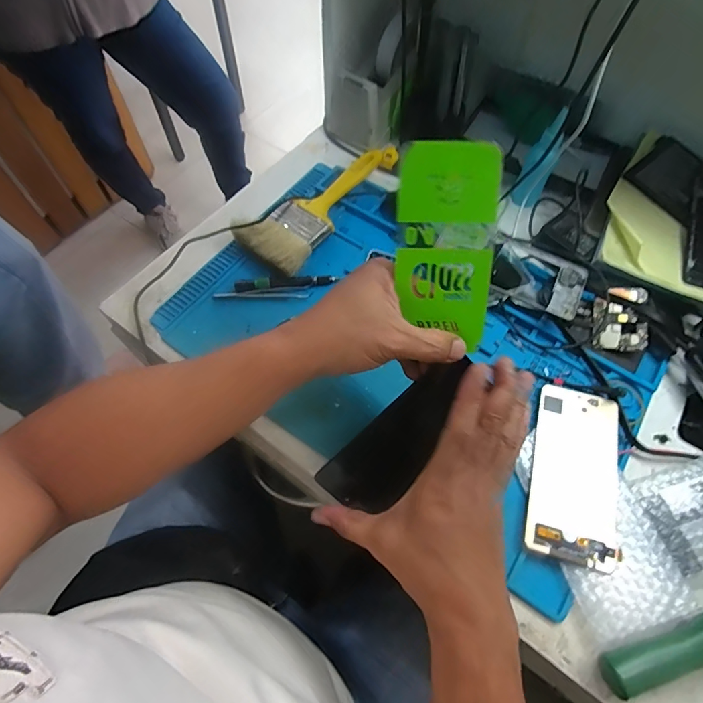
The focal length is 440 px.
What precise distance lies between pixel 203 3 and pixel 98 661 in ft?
5.752

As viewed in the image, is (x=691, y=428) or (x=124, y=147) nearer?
(x=691, y=428)

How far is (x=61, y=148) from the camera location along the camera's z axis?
1251 mm

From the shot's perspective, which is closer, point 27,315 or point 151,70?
point 27,315

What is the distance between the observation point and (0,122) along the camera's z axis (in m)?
1.097

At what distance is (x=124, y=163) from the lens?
1227 mm

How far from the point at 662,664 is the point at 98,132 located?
4.689 ft

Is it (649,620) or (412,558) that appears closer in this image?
(412,558)

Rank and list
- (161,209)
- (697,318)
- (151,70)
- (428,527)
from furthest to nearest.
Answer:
1. (161,209)
2. (151,70)
3. (697,318)
4. (428,527)

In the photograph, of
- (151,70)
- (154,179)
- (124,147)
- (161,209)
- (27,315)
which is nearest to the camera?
(27,315)

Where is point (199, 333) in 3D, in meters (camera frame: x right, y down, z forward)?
(-0.166, -0.020, 0.477)

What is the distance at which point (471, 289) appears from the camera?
33.2 cm

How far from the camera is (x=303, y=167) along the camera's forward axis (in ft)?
1.923

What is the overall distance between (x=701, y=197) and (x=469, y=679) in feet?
1.768

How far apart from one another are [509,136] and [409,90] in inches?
6.10

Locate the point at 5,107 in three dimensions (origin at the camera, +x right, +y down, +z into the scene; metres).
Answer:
(-0.840, -0.593, 1.062)

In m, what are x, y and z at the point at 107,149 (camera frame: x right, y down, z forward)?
(-0.657, -0.543, 1.176)

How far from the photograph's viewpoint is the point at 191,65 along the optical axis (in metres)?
1.050

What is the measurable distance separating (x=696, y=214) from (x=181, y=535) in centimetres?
69.4

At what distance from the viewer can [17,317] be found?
2.056 ft

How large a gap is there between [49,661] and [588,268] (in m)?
0.551

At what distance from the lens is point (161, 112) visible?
55.40 inches

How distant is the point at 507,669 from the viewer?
0.948 ft
